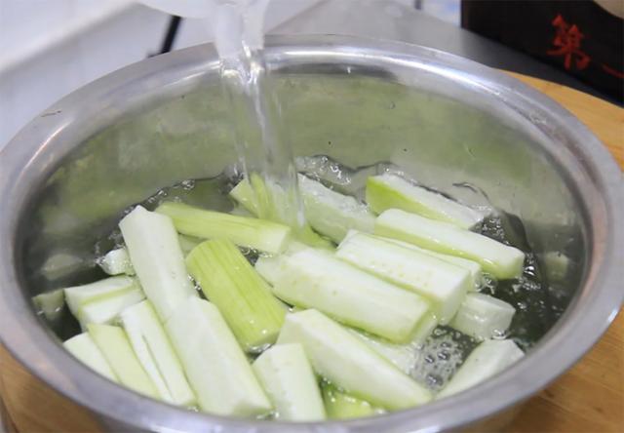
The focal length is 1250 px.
Prompt: What is the distance between the camera and the green vegetable stick at (348, 294)?
Response: 50.4 cm

Prompt: From where this photo was taken, how far away is point (535, 122)?
Response: 52.9 cm

Prompt: From the camera, how far is point (266, 263)?
Response: 54.7 cm

Prompt: How far would I have to move to get from point (334, 372) to the green vegetable stick at (348, 294) in a straight line?
Response: 3.5 cm

Prompt: How far back from the lens is point (334, 372)?
Response: 48.5 cm

